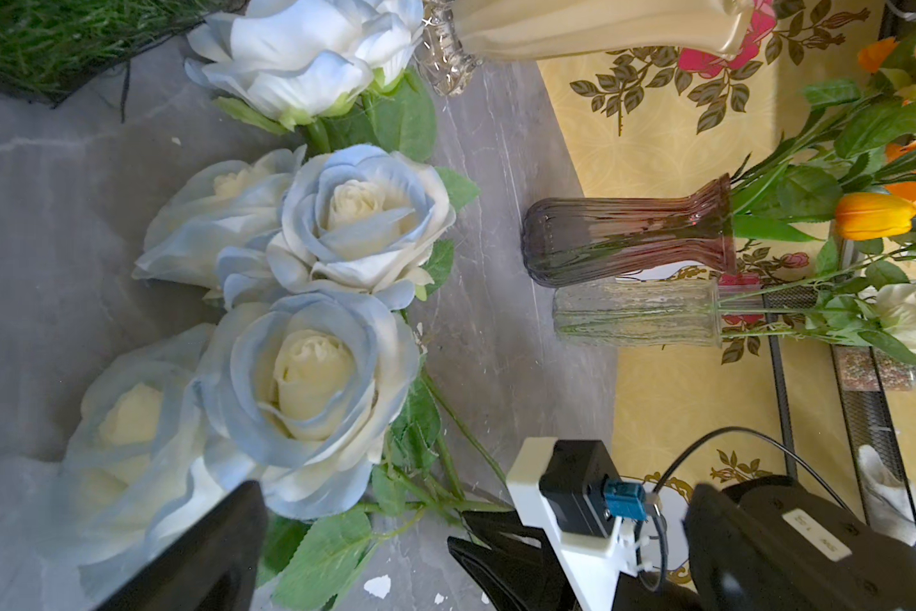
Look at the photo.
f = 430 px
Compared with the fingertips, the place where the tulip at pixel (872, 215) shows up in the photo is higher.
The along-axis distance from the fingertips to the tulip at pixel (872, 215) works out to 0.24 metres.
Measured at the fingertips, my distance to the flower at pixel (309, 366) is 0.08 metres.
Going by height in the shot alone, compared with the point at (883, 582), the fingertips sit higher.
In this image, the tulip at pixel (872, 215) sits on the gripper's right.
